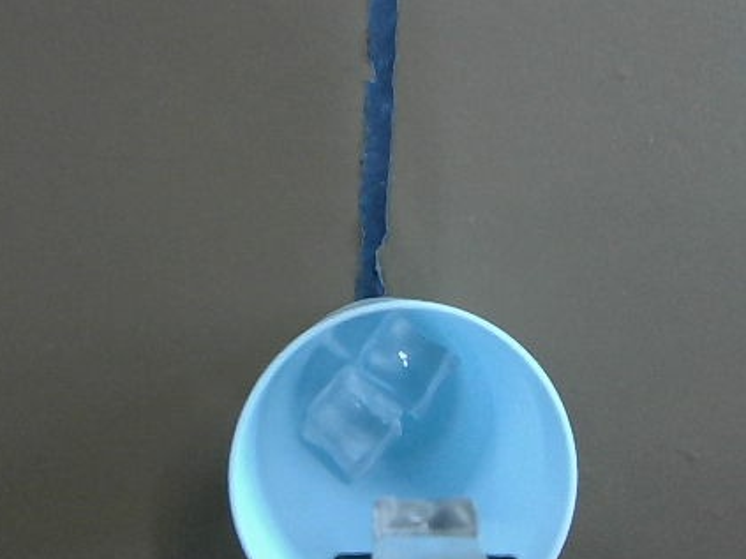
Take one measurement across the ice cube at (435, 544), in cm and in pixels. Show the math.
True span ~ 1.9 cm
Opposite edges: (374, 544), (480, 544)
Span in the image = 480 - 374 = 106 px
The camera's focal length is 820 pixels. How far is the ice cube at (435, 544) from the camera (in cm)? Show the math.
Depth = focal length * true span / span in the image = 820 * 1.9 / 106 = 14.7 cm
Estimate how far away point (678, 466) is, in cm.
26.3
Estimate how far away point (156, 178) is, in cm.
26.2
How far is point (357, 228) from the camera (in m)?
0.263
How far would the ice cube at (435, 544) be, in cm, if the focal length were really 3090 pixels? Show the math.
Depth = focal length * true span / span in the image = 3090 * 1.9 / 106 = 55.4 cm
